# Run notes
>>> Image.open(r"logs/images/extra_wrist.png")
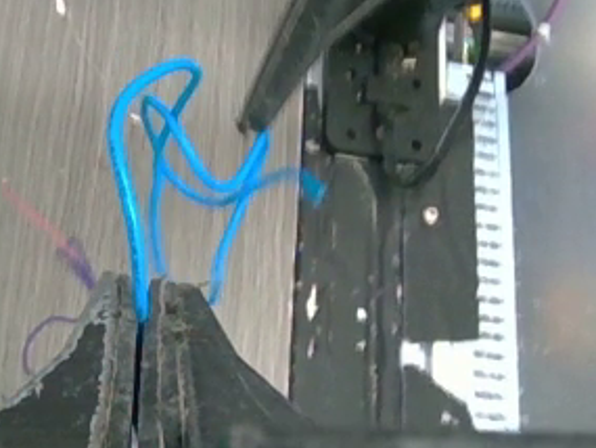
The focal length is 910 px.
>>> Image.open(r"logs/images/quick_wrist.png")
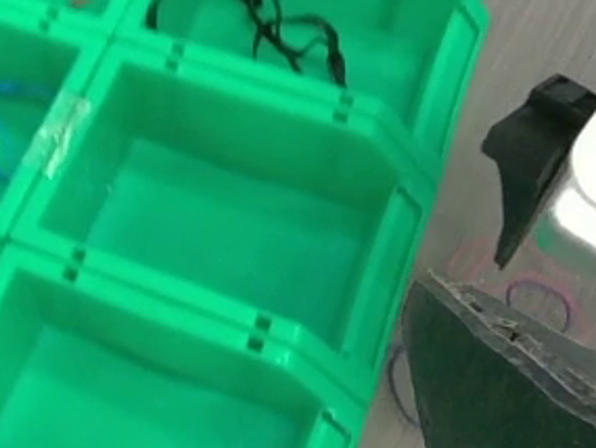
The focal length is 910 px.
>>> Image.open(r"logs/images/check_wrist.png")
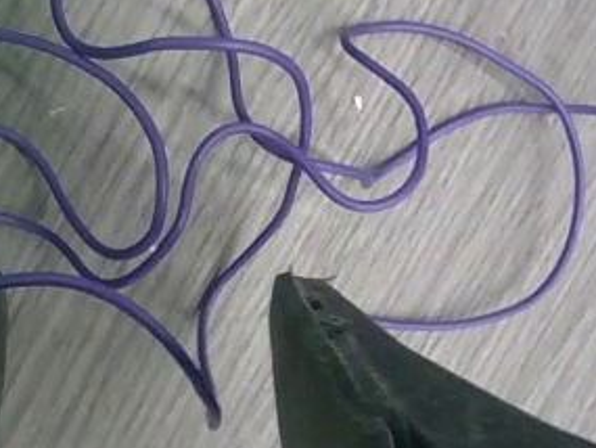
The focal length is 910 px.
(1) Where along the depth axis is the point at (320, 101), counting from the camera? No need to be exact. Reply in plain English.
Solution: From the viewpoint of this photo, the point at (320, 101) is 18 centimeters away.
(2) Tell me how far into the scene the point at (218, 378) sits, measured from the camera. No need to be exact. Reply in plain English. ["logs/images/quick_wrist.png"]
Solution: From where the picture was taken, the point at (218, 378) is about 44 centimeters away.
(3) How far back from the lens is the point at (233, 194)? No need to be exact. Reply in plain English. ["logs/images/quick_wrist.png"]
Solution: The point at (233, 194) appears at a camera distance of 51 centimeters.
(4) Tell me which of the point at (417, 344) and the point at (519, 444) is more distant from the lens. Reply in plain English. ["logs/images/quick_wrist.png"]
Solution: Of the pair the point at (417, 344) and the point at (519, 444), the one farther out is the point at (417, 344).
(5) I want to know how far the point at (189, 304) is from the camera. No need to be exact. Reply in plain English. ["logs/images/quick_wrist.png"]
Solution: The camera is separated from the point at (189, 304) by 40 centimeters.
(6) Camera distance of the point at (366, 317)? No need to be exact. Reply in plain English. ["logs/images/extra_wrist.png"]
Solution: The point at (366, 317) lies at roughly 51 centimeters from the camera.
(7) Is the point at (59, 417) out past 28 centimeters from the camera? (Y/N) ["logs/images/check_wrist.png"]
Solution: N
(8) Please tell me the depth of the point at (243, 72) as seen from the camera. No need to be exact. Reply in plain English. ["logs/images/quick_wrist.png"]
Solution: From the lens, the point at (243, 72) is about 45 centimeters away.
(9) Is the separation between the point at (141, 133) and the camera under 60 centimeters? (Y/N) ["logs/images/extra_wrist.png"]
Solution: Y
